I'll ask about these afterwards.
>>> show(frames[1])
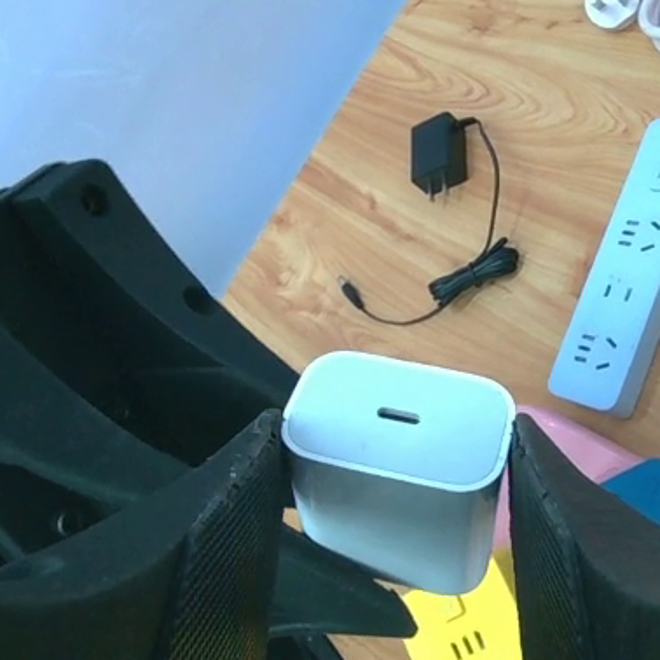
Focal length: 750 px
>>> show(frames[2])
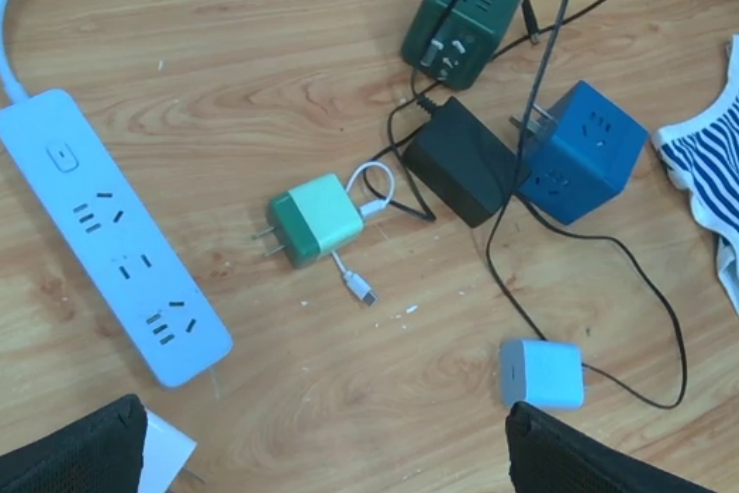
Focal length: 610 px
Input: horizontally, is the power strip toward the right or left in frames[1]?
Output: Right.
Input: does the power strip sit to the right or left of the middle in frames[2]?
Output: Left.
